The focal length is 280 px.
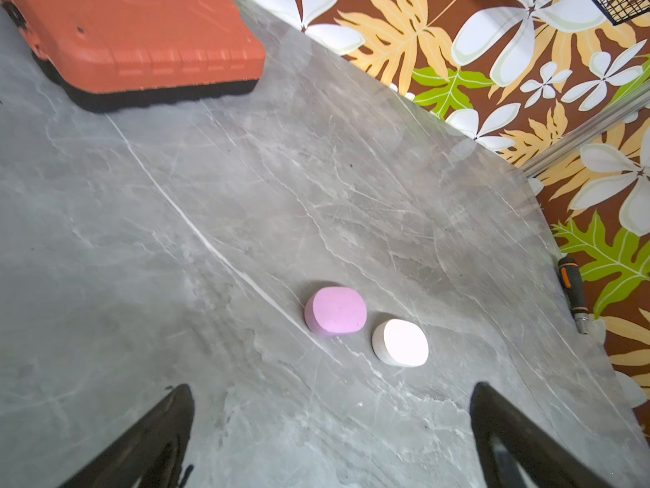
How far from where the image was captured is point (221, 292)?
23.7 cm

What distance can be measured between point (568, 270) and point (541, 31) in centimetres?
44.9

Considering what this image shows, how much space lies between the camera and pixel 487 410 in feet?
0.277

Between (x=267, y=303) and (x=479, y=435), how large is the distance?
0.192 meters

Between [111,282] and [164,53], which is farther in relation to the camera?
[164,53]

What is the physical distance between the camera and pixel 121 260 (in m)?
0.211

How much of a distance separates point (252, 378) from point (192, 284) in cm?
8.6

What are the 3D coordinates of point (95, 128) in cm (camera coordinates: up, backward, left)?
(9.2, -24.2, 19.6)

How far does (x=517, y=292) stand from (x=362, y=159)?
0.349 metres

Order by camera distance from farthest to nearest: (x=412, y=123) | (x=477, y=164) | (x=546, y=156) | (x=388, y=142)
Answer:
(x=546, y=156) > (x=477, y=164) > (x=412, y=123) > (x=388, y=142)

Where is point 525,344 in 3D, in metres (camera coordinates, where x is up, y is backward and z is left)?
(-0.145, -0.425, -0.309)

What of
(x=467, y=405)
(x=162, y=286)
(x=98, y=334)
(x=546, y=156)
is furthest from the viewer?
(x=546, y=156)

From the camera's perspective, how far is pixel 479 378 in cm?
34.6

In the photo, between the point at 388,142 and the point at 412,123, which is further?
the point at 412,123

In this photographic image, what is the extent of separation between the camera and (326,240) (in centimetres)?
31.6

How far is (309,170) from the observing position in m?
0.350

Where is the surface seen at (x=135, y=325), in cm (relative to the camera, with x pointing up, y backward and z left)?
(-5.3, -19.9, 13.3)

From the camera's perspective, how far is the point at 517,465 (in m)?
0.074

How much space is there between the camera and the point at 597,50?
1.826 ft

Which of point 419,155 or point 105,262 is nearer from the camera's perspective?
point 105,262

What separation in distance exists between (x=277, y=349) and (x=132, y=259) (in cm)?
13.1

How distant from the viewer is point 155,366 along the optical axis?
0.639 ft

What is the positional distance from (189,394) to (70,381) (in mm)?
138
